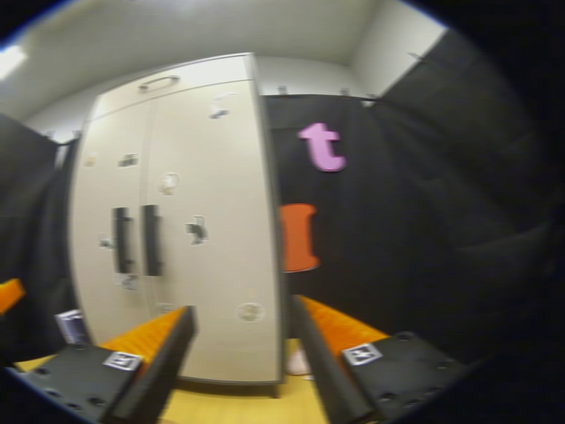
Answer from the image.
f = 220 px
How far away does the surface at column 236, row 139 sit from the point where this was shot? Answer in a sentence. From the lens, the surface at column 236, row 139 is about 15.3in away.
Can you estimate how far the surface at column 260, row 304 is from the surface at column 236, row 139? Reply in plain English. Straight-line distance, the surface at column 236, row 139 to the surface at column 260, row 304: 14.2in.
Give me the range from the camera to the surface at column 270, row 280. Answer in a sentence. The z-distance from the camera to the surface at column 270, row 280 is 13.9in.
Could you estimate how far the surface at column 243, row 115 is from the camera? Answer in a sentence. The estimated depth of the surface at column 243, row 115 from the camera is 15.8in.
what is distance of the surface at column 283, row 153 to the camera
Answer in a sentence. The estimated depth of the surface at column 283, row 153 from the camera is 36.7in.
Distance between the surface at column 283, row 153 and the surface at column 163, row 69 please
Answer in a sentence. The distance of the surface at column 283, row 153 from the surface at column 163, row 69 is about 25.5in.
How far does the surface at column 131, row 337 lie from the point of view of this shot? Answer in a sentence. From the viewpoint of this photo, the surface at column 131, row 337 is 2.9in away.
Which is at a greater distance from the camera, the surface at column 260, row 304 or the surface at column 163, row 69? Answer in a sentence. Given the surface at column 260, row 304 and the surface at column 163, row 69, the farther one from the lens is the surface at column 163, row 69.
